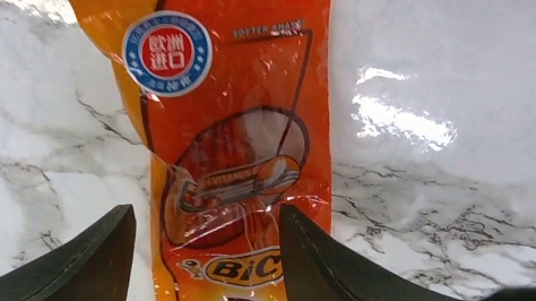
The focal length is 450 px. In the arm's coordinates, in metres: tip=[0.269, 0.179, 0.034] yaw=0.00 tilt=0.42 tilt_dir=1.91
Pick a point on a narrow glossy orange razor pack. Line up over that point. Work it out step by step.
Narrow glossy orange razor pack: at (206, 13)
Where the gripper would land: (205, 216)
Error right in the picture ≈ 0.002 m
Error up in the picture ≈ 0.065 m
Picture right, in the arm's axes = (cos(yaw), sin(yaw)) = (cos(0.00), sin(0.00)) = (1.000, 0.000)
Picture up, in the arm's axes = (-sin(yaw), cos(yaw)) = (0.000, 1.000)
Move = error right × picture right + error up × picture up = 0.002 × (1.000, 0.000) + 0.065 × (0.000, 1.000) = (0.002, 0.065) m
Target = tip + move = (0.269, 0.179) + (0.002, 0.065) = (0.271, 0.244) m
Length of the move = √(0.002² + 0.065²) = 0.065 m
Lined up before the move (within 0.02 m)? 0.065 ≥ 0.02, so no
